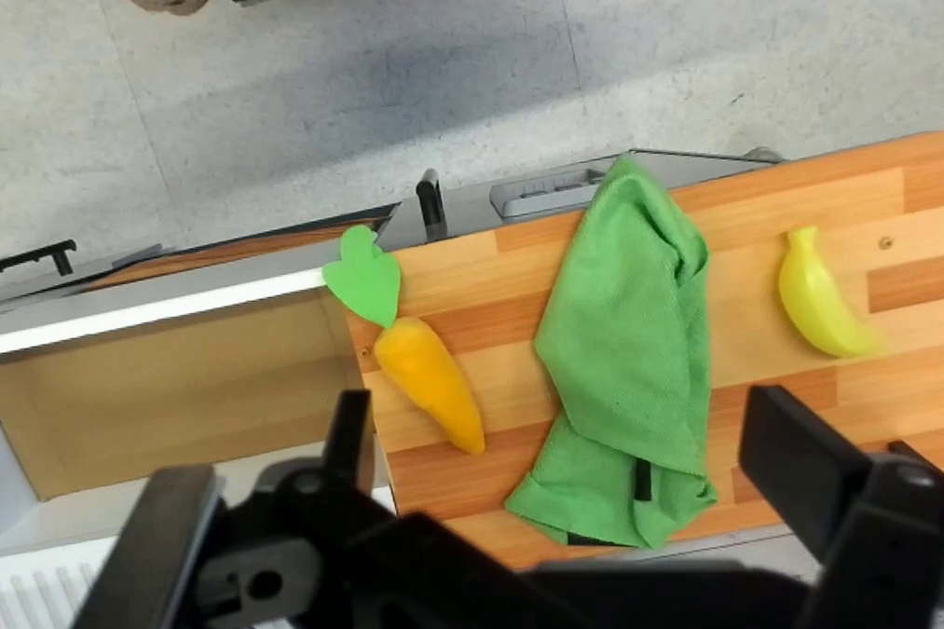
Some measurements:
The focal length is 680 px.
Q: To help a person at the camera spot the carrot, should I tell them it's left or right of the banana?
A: left
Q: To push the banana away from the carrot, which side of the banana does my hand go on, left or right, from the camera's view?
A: left
